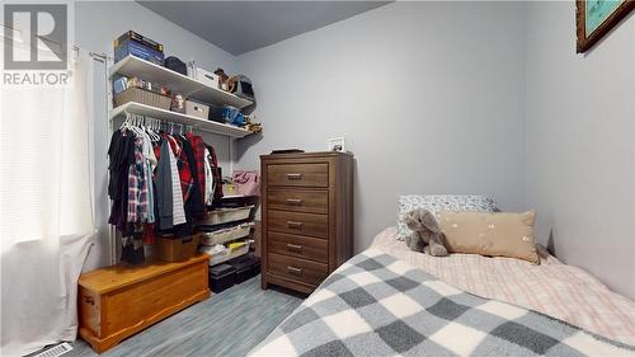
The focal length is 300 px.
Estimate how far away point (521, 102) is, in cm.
201.7
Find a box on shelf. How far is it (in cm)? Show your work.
Location: (142, 98)
Edges: (114, 95), (170, 101)
Size in pixels = sqrt((170 - 114)^2 + (101 - 95)^2) = 56 px
Real size: about 39.6 cm
Distance from the camera = focal length * real size / size in pixels = 300 * 39.6 / 56 = 212.1 cm
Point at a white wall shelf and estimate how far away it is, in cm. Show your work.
Location: (177, 81)
Edges: (114, 64), (249, 104)
Size in pixels = sqrt((249 - 114)^2 + (104 - 64)^2) = 141 px
Real size: about 112.9 cm
Distance from the camera = focal length * real size / size in pixels = 300 * 112.9 / 141 = 240.2 cm
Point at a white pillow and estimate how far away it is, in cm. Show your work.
Location: (441, 206)
Edges: (398, 212), (493, 200)
Size in pixels = sqrt((493 - 398)^2 + (212 - 200)^2) = 96 px
Real size: about 63.6 cm
Distance from the camera = focal length * real size / size in pixels = 300 * 63.6 / 96 = 198.8 cm
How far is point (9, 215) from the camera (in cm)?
170.7
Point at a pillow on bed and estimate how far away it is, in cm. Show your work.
Location: (490, 234)
Edges: (441, 228), (532, 239)
Size in pixels = sqrt((532 - 441)^2 + (239 - 228)^2) = 92 px
Real size: about 49.8 cm
Distance from the camera = focal length * real size / size in pixels = 300 * 49.8 / 92 = 162.4 cm
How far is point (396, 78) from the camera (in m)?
2.386
